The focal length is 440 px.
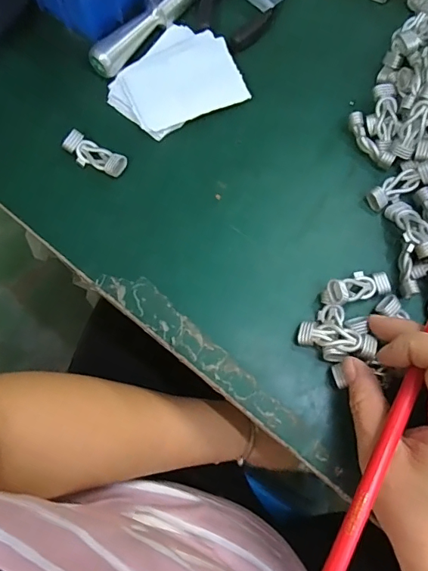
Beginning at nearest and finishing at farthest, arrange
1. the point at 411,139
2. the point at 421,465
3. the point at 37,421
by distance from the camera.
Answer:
the point at 421,465
the point at 37,421
the point at 411,139

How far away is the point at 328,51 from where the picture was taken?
33.2 centimetres

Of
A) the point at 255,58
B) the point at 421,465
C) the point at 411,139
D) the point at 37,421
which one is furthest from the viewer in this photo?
the point at 255,58

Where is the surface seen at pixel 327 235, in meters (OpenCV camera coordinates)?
(0.077, -0.034, 0.299)

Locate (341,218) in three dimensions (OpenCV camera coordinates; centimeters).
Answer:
(8.8, -4.6, 30.3)

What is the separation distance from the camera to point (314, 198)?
30.6 centimetres

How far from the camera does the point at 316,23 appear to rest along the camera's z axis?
1.105 ft

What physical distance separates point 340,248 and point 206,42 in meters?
0.179

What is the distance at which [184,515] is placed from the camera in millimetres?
313

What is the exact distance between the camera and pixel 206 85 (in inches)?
12.29

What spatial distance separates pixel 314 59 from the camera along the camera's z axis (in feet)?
1.078

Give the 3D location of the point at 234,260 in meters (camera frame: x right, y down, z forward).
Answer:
(0.013, -0.016, 0.293)

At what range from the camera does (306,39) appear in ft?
1.091

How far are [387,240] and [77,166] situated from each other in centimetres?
21.8

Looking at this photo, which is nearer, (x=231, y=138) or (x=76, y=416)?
(x=76, y=416)

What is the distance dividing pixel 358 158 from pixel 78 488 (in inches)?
11.48

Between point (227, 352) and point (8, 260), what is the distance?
36.16 inches

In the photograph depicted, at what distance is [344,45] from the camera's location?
0.334 meters

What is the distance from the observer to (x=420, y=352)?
0.702 feet

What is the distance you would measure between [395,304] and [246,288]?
0.094 metres

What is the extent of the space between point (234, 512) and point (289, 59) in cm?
34.4

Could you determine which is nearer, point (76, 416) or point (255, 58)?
point (76, 416)
